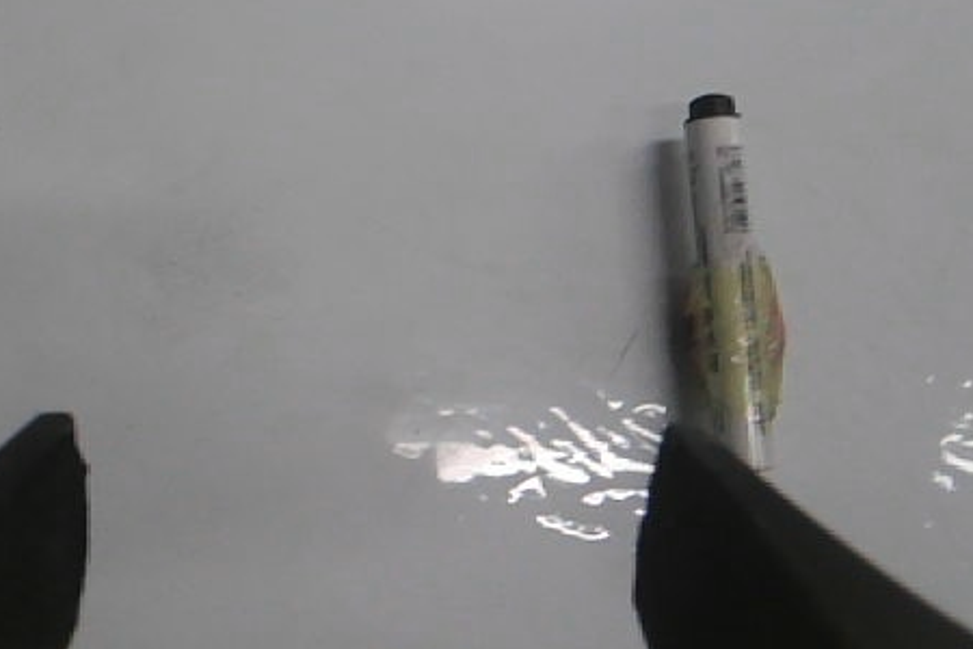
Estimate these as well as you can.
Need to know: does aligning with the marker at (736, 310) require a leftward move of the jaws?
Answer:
No
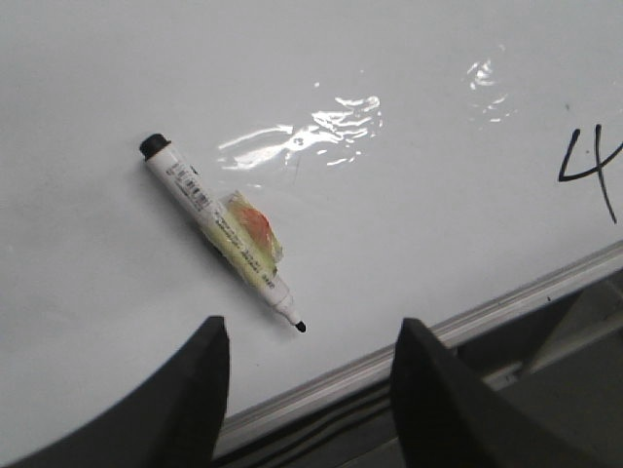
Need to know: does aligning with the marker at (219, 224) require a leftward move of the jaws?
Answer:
Yes
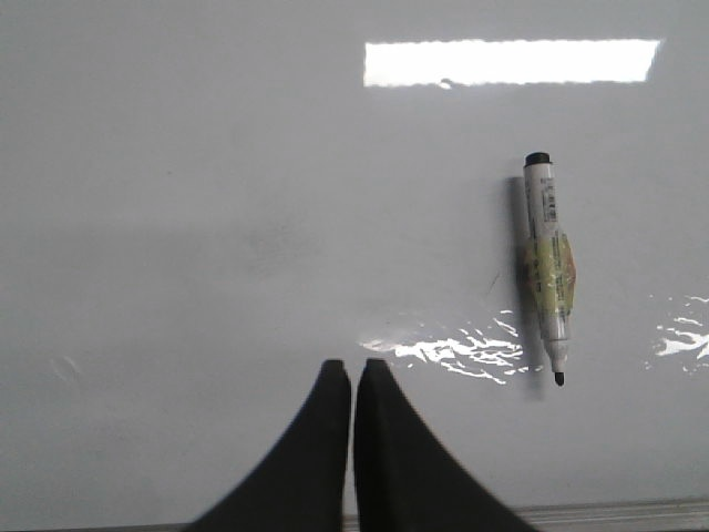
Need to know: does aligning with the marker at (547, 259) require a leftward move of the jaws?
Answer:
No
